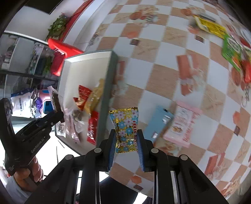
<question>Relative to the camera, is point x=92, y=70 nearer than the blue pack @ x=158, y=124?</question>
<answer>no</answer>
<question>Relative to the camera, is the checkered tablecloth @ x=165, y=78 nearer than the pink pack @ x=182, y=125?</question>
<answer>no</answer>
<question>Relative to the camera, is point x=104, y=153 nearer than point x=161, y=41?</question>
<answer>yes</answer>
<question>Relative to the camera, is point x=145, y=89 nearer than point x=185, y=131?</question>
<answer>no</answer>
